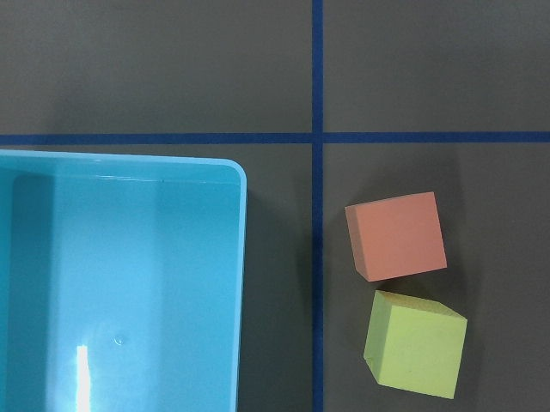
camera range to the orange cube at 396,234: 31.4 centimetres
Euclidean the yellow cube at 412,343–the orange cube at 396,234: 8.7 centimetres
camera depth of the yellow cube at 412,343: 31.4 centimetres
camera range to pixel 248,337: 37.9 centimetres
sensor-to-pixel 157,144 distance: 37.8 centimetres
